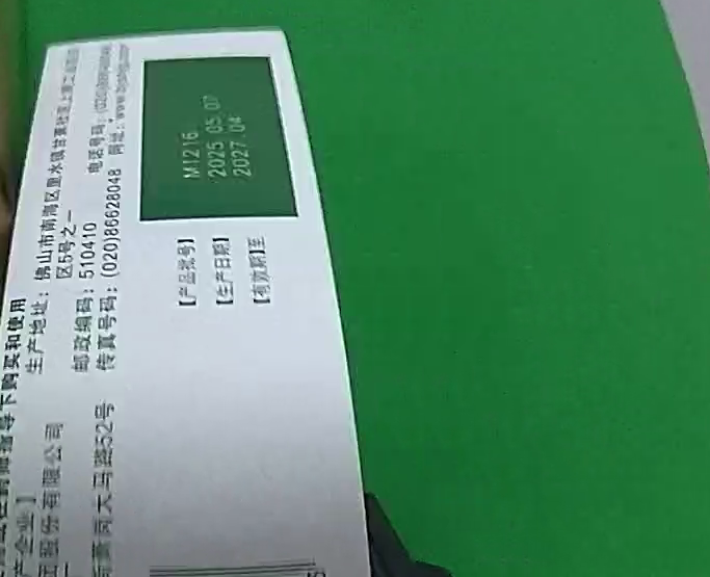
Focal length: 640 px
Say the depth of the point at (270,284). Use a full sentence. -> The range from the camera to the point at (270,284) is 125 mm.
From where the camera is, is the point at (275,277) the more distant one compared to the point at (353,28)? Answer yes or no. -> no
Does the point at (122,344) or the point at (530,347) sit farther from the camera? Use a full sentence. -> In this photo, of the point at (122,344) and the point at (530,347), the more distant one is the point at (530,347).
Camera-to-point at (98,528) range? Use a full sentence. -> The picture puts the point at (98,528) at a depth of 90 mm.
